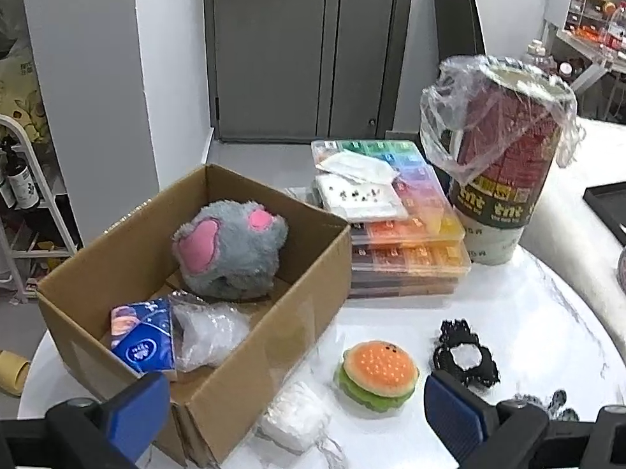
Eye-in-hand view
To keep a tool well away from the squishy hamburger toy located at x=375, y=373, on which side of the blue tissue pack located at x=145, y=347 should it wait, right or left in the image?
Answer:
left
When the wrist drifts left in the image from above the blue tissue pack, is it going toward or away from the squishy hamburger toy located at x=375, y=373?
Answer:
away from
